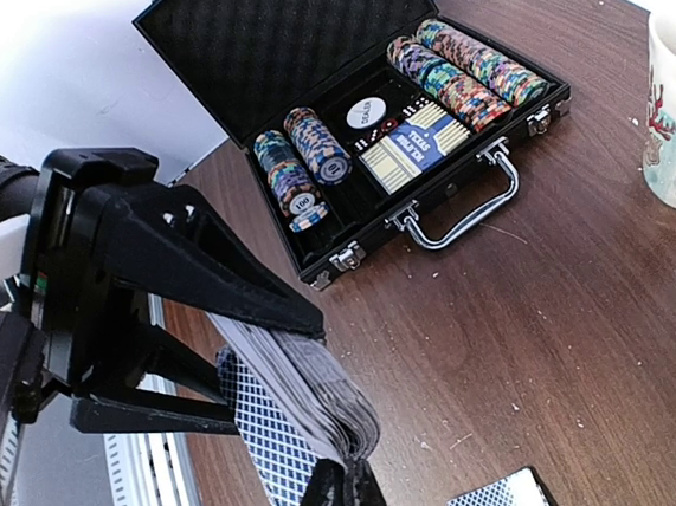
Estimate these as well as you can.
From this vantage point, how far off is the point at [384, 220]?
about 324 mm

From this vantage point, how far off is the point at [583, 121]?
about 309 mm

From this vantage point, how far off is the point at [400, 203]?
about 320 mm

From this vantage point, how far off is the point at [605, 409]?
about 210 mm

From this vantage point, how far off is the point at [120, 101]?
about 519 mm

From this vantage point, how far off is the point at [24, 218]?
about 101 mm

